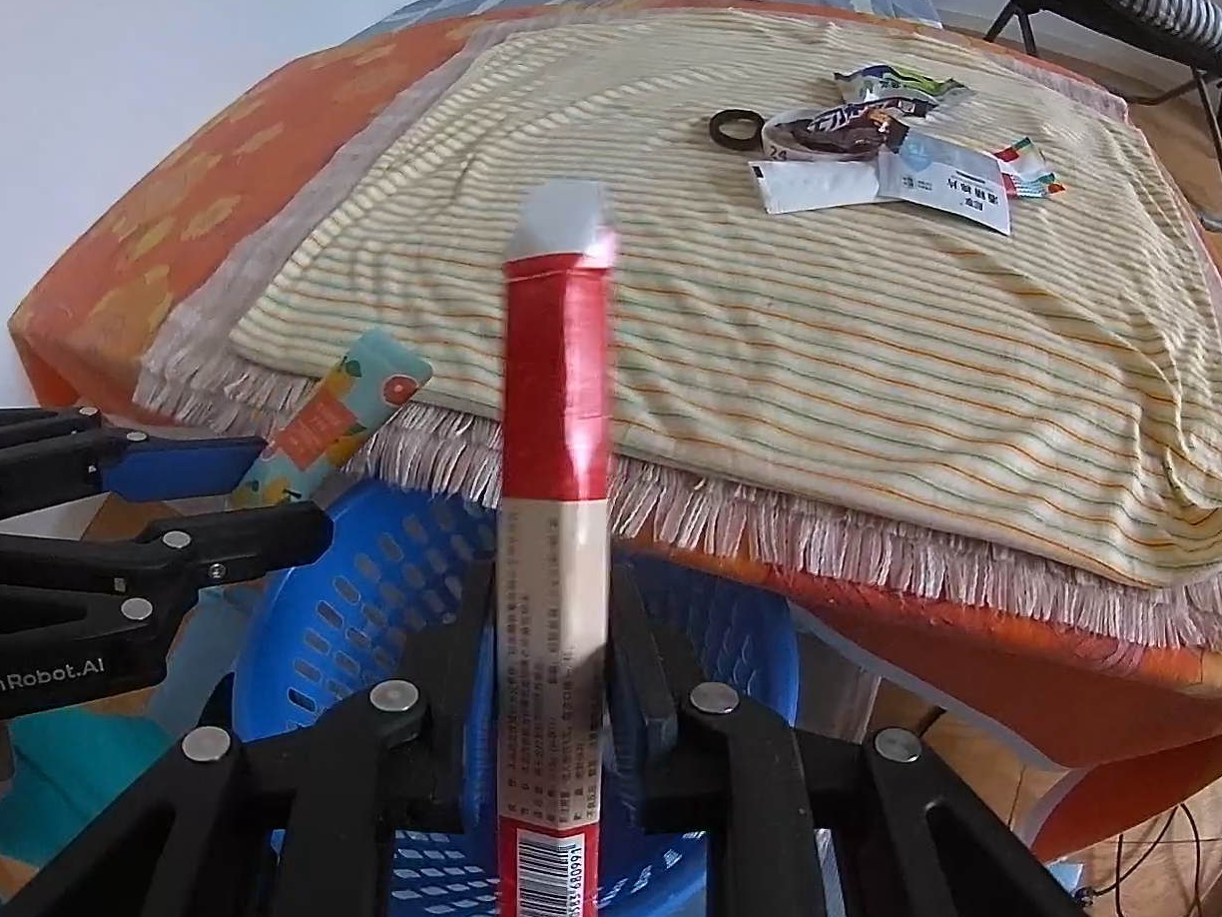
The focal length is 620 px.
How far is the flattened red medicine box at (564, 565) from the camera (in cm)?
10.2
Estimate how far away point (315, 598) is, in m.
0.306
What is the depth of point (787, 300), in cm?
24.2
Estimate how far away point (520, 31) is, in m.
0.536
